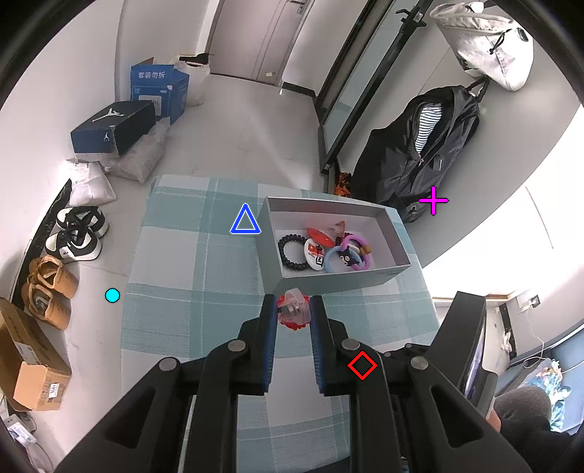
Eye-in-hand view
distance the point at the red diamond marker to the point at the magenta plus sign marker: 609 millimeters
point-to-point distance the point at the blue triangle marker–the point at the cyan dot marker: 557 millimeters
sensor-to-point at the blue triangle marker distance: 293 millimeters
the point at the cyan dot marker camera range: 510 millimeters
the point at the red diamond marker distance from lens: 66 millimeters
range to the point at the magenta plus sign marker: 521 millimeters
